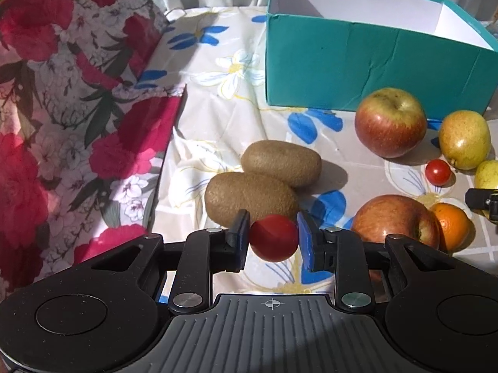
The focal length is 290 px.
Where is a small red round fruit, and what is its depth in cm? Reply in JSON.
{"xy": [274, 234], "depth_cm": 12.9}
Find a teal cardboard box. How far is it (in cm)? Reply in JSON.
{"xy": [344, 38], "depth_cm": 25.1}
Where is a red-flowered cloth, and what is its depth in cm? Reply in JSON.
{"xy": [65, 143], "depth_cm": 25.1}
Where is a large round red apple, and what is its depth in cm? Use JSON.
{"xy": [390, 119], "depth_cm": 23.4}
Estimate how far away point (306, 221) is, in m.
0.12
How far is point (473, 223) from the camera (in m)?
0.22
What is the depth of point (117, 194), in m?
0.24
